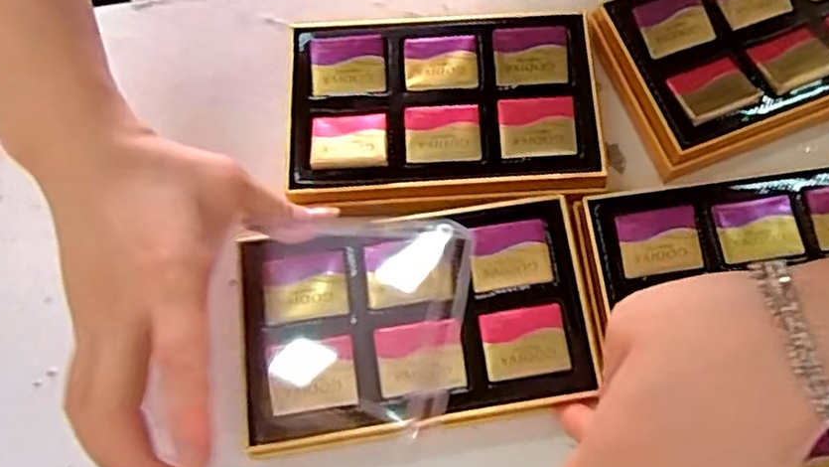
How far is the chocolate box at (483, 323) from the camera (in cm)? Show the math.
Edge pixels: (243, 348), (588, 296)
Physical size ~ 17.1 cm
Apparent size = sqrt((588 - 243)**2 + (348 - 296)**2) = 349 px
Focal length ~ 690 px
Depth = focal length * physical size / apparent size = 690 * 17.1 / 349 = 33.8 cm
